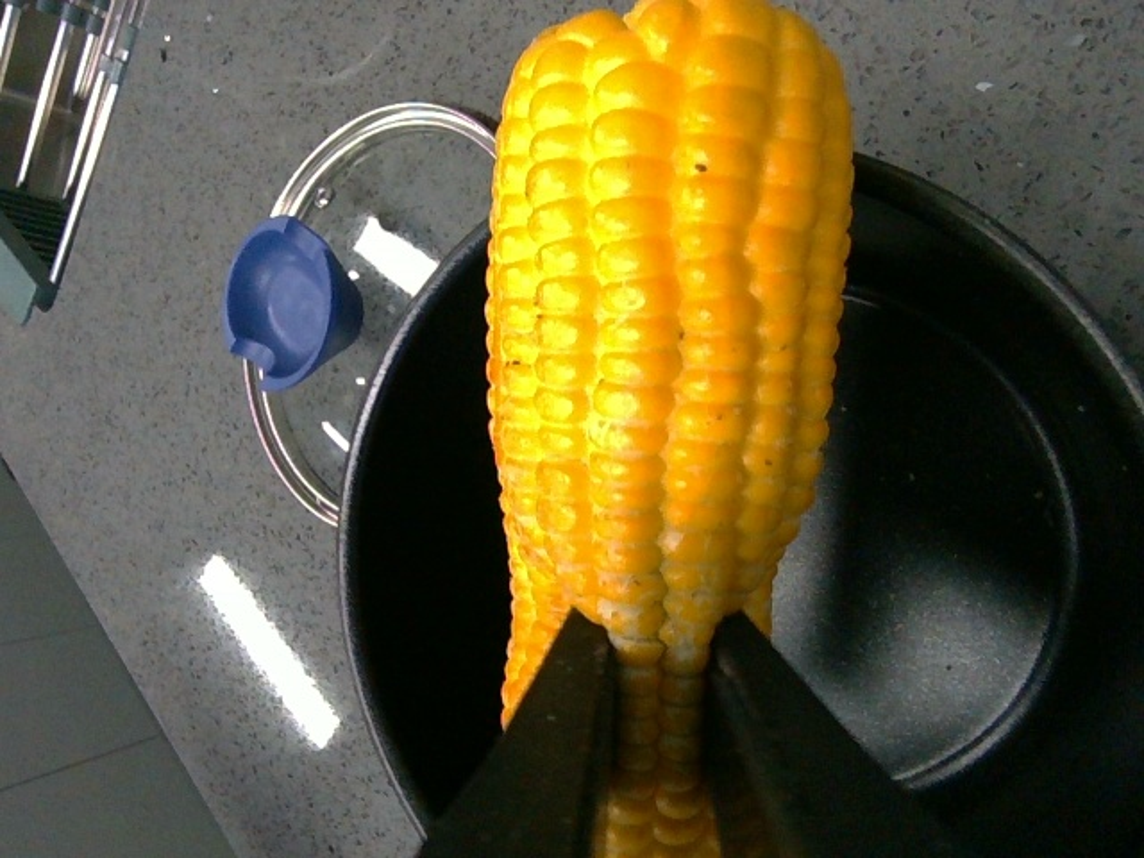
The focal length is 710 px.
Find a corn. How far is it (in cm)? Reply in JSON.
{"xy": [669, 249], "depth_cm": 8.1}
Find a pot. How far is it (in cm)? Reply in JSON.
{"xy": [958, 594], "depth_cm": 18.0}
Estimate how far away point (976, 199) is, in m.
0.177
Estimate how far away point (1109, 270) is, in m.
0.163
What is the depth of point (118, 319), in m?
0.413
